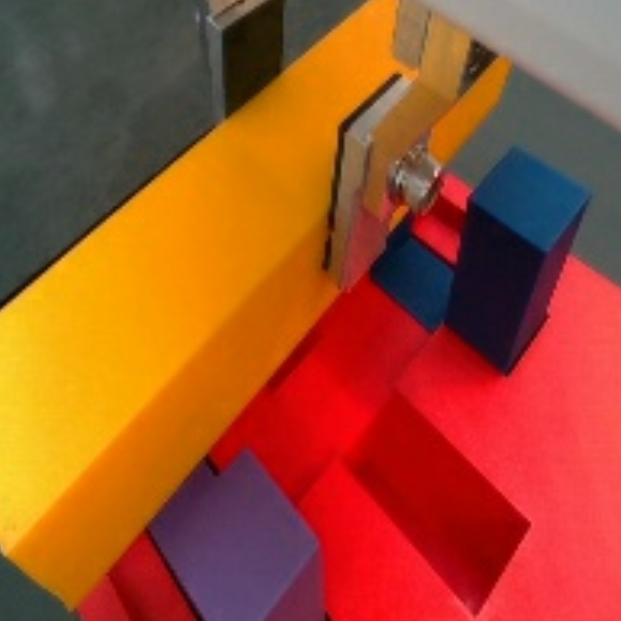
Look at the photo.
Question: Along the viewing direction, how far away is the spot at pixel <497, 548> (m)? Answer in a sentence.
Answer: The camera is 0.207m from the spot at pixel <497, 548>.

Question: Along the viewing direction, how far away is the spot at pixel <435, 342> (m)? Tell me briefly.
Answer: Roughly 0.223m from the viewpoint.

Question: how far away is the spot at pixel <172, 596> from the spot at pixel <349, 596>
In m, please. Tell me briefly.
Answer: Around 0.065m, point to point.

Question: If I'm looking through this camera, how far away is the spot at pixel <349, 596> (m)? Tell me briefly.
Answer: Depth: 0.174m.

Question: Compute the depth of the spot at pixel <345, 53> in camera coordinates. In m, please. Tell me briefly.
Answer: Roughly 0.154m.

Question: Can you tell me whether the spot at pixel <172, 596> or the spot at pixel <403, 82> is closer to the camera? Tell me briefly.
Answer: Should be the spot at pixel <403, 82>.

